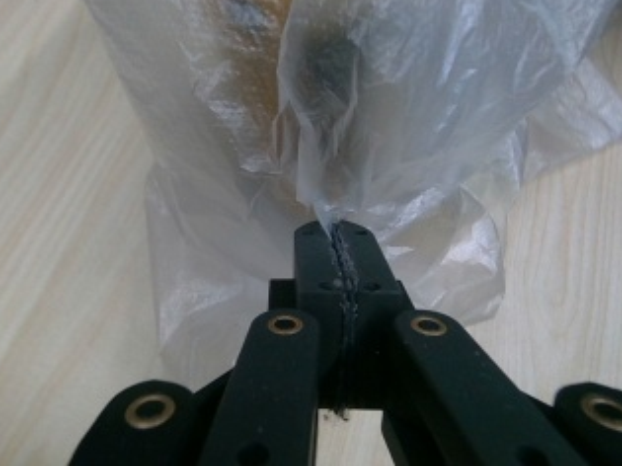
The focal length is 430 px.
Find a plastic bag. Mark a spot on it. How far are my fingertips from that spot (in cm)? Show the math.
Where the fingertips would meet: at (328, 257), depth ~ 11.4 cm
Plastic bag: at (370, 107), depth ~ 14.8 cm
Forward = object depth - fingertip depth = 14.8 - 11.4 = 3.4 cm
Right of the fingertips ~ 1.7 cm
Down from the fingertips ~ -5.0 cm
Total distance = sqrt(forward**2 + right**2 + down**2) = sqrt(3.4**2 + 1.7**2 + (-5.0)**2) = 6.3 cm
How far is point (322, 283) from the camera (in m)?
0.09
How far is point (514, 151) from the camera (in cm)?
21.3
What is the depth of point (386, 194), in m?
0.17
